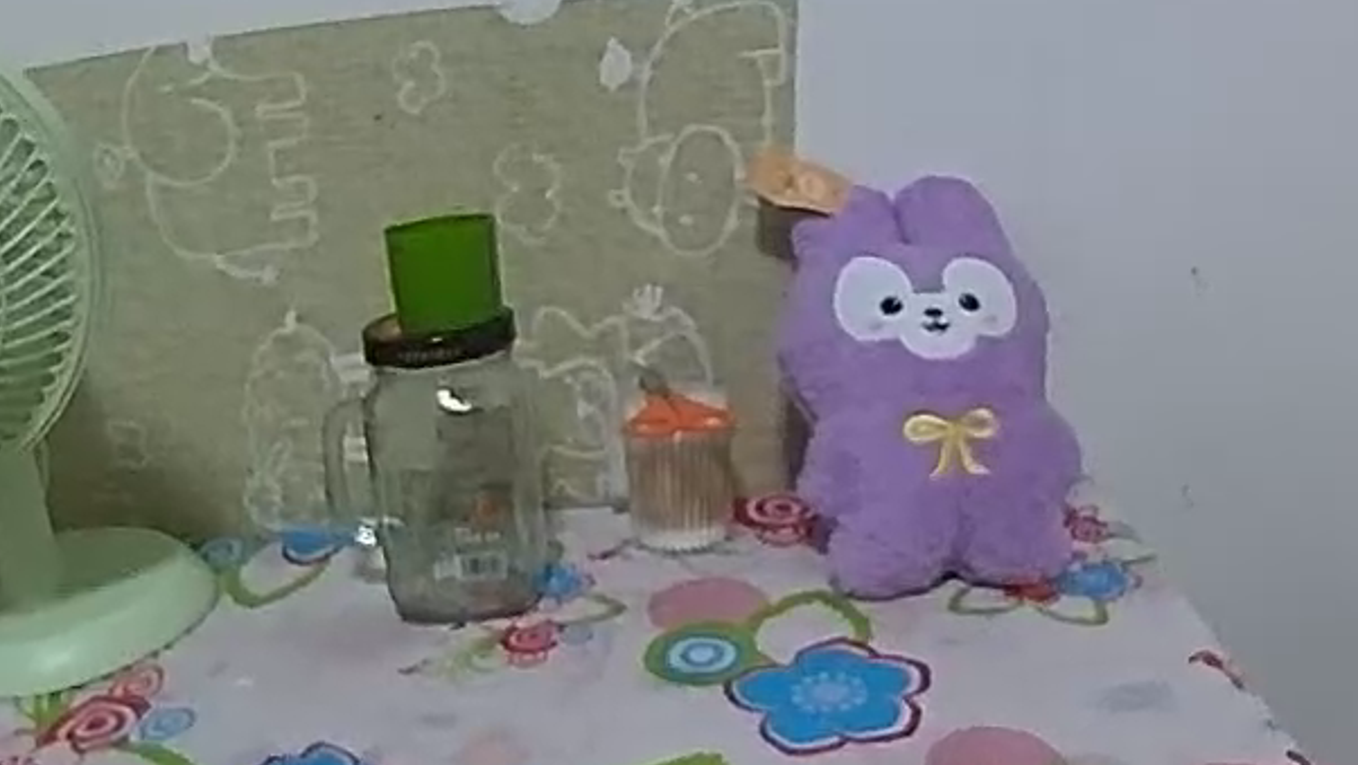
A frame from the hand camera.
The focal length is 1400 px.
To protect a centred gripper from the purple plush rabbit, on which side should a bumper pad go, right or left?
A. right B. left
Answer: A
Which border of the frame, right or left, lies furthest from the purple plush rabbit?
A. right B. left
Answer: B
